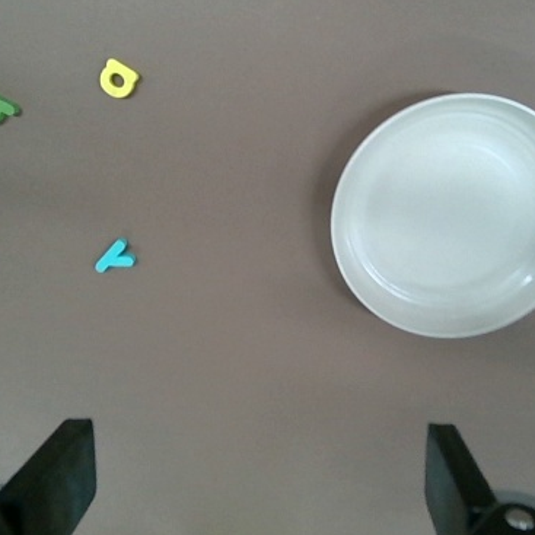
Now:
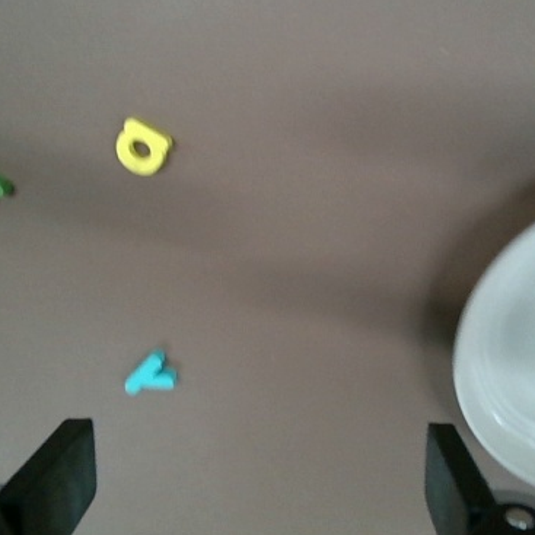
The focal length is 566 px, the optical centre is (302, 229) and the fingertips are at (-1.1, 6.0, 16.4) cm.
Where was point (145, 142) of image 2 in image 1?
[121, 75]
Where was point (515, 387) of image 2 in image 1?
[375, 253]
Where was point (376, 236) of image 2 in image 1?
[276, 144]
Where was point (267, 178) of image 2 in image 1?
[204, 102]
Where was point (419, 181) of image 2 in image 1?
[303, 105]
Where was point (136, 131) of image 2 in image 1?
[115, 67]
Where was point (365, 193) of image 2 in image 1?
[268, 113]
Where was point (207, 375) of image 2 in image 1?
[158, 253]
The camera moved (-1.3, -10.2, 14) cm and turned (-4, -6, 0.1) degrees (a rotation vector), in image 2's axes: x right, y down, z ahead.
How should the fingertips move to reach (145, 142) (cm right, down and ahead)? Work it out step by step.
Same point in image 1: (121, 75)
Lens distortion: small
Without the rotation = (121, 75) rotated by (4, 6, -0.1) degrees = (181, 37)
Parallax in y = 37 - 142 = -105 px
Pixels from centre = 37 - 229 = -192 px
Depth = (focal length · move down - pixels from centre · move ahead) / parallax = (566 · (-10.2) - (-192) · 14) / (-105) = (-5773.2 - (-2688)) / (-105) = -3085.2 / (-105) = 29.4 cm
Right of the camera = (x - centre x) · depth / focal length = (145 - 302) · 29.4 / 566 = -8.2 cm
Down from the camera = (y - centre y) · depth / focal length = (142 - 229) · 29.4 / 566 = -4.5 cm
From the fingertips = (right, down, depth) - fingertips = (-8.2, -4.5, 29.4) - (-1.1, 6.0, 16.4) = (-7.1, -10.5, 13.0) cm
Between the fingers? no
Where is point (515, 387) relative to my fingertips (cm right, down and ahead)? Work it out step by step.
Same point in image 1: (375, 253)
Lens distortion: small
Without the rotation = (375, 253) rotated by (4, 6, -0.1) degrees = (436, 213)
Parallax in y = 213 - 387 = -174 px
Pixels from centre = 213 - 229 = -16 px
Depth = (focal length · move down - pixels from centre · move ahead) / parallax = (566 · (-10.2) - (-16) · 14) / (-174) = (-5773.2 - (-224)) / (-174) = -5549.2 / (-174) = 31.9 cm
Right of the camera = (x - centre x) · depth / focal length = (515 - 302) · 31.9 / 566 = 12.0 cm
Down from the camera = (y - centre y) · depth / focal length = (387 - 229) · 31.9 / 566 = 8.9 cm
From the fingertips = (right, down, depth) - fingertips = (12.0, 8.9, 31.9) - (-1.1, 6.0, 16.4) = (13.1, 2.9, 15.5) cm
Between the fingers? no
